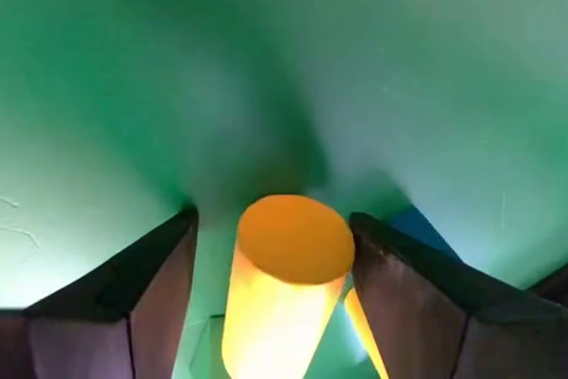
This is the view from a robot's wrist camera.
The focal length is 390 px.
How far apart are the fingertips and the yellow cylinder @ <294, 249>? The fingertips are 18 millimetres from the yellow cylinder @ <294, 249>.
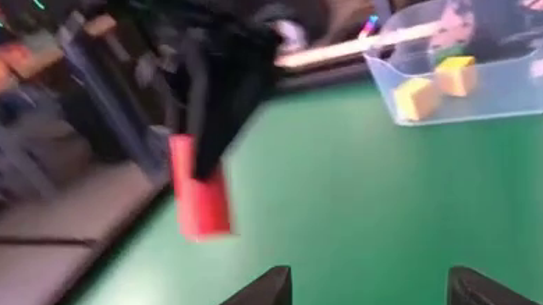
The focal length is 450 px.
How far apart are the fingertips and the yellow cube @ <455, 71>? The fingertips are 339 millimetres from the yellow cube @ <455, 71>.
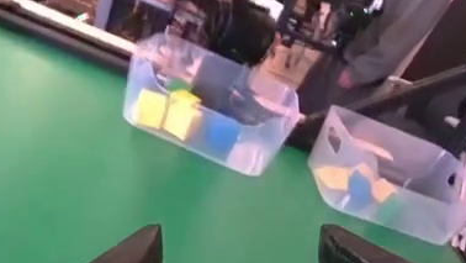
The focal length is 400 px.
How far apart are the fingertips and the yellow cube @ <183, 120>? The fingertips are 340 millimetres from the yellow cube @ <183, 120>.
